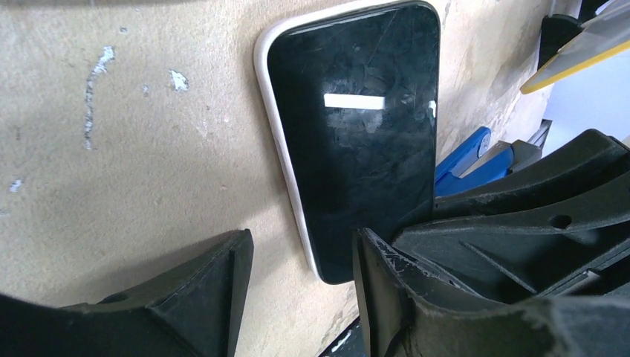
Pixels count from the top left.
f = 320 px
Can you tell how far the spot at column 338, row 317 is from the camera?
Options: 2.04 m | 1.02 m | 0.51 m | 0.26 m
Answer: 0.26 m
Check whether the spot at column 193, row 19 lies at a greater depth than the spot at column 355, row 79.
Options: Yes | No
Answer: No
How far is the spot at column 193, row 19 from the spot at column 214, row 140?
Options: 0.04 m | 0.12 m | 0.06 m | 0.08 m
Answer: 0.04 m
Need depth of the spot at column 200, row 189 from the camera.
Options: 0.13 m | 0.08 m | 0.36 m | 0.21 m
Answer: 0.13 m
The spot at column 214, row 140 — depth?
Options: 0.23 m | 0.12 m
Answer: 0.12 m
